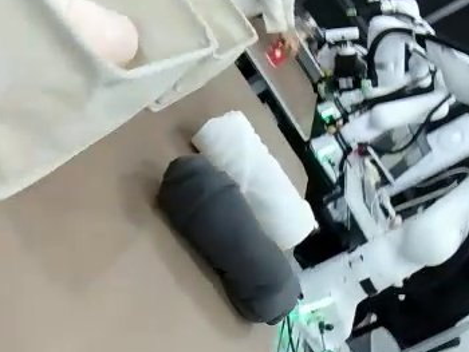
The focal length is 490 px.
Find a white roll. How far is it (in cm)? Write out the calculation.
Pixel: (227, 139)
Opposite edges: (210, 119), (304, 235)
Apparent span = √((304 − 210)² + (235 − 119)²) = 149 px
Actual span ≈ 20.9 cm
Distance = focal length × actual span ÷ apparent span = 490 × 20.9 ÷ 149 = 68.7 cm
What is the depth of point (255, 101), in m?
1.054
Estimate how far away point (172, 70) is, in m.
0.379
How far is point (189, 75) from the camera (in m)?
0.588
